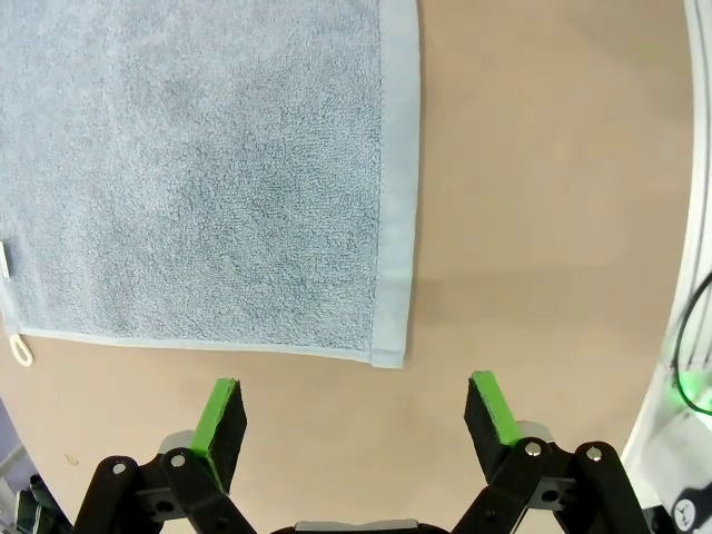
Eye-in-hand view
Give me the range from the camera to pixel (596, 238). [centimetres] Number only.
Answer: 18.6
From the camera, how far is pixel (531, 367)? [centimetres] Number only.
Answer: 21.4
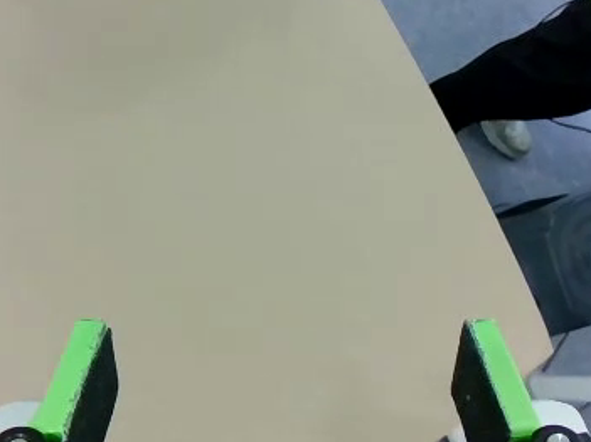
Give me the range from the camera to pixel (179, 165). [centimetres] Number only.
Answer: 52.2
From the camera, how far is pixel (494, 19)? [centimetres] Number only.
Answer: 181.5
